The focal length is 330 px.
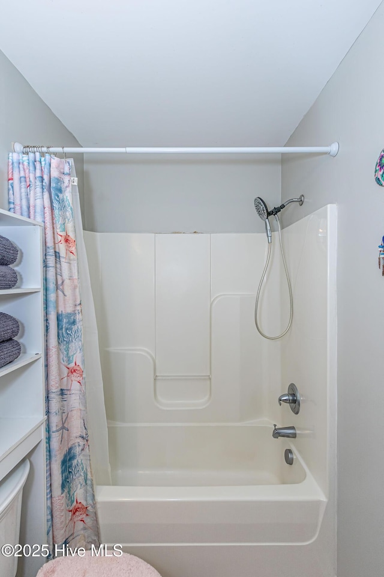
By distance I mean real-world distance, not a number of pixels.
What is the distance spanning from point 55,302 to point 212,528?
1234 millimetres

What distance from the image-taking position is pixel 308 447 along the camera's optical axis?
1726mm

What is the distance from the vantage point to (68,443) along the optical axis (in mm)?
1511

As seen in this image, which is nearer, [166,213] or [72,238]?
[72,238]

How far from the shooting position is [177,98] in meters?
1.71

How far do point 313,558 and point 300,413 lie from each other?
64 centimetres

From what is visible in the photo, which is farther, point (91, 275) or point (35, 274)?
point (91, 275)

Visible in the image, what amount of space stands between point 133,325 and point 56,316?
994mm

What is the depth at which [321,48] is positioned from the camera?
1355mm

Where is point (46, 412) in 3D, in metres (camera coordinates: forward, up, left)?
(1.41, -0.53, 0.62)

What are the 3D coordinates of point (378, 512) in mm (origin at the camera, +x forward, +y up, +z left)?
(1174, -789, -659)

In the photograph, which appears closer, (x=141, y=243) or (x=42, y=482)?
(x=42, y=482)

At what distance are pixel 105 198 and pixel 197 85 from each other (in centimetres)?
118

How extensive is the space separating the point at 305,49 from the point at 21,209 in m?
1.35

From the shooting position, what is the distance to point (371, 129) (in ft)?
3.99

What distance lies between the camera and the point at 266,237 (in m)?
2.42

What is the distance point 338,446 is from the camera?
1488mm

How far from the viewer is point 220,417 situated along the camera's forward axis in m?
2.43

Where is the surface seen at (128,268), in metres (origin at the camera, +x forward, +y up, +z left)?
(2.42, 0.15, 0.46)

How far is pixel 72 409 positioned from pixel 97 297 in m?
1.03

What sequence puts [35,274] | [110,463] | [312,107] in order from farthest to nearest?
[110,463]
[312,107]
[35,274]

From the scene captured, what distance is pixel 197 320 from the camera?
2436mm

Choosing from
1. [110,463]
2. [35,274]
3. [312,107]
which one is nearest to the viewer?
[35,274]
